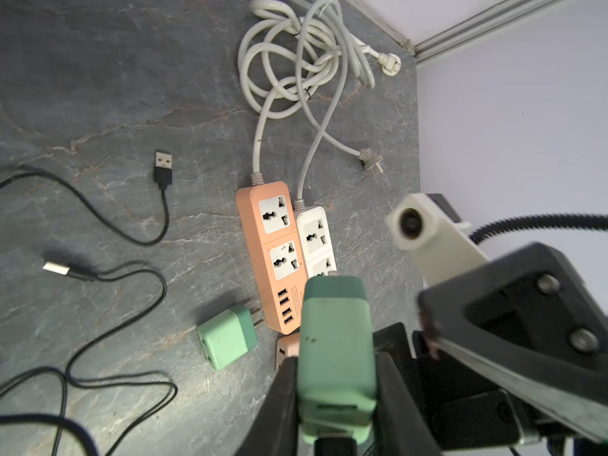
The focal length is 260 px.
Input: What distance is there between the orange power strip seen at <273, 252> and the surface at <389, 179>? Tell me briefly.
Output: I'd say 31.1cm.
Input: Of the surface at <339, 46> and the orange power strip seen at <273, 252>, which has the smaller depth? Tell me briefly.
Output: Looks like the orange power strip seen at <273, 252>.
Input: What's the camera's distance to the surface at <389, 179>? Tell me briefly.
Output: 48.8cm.
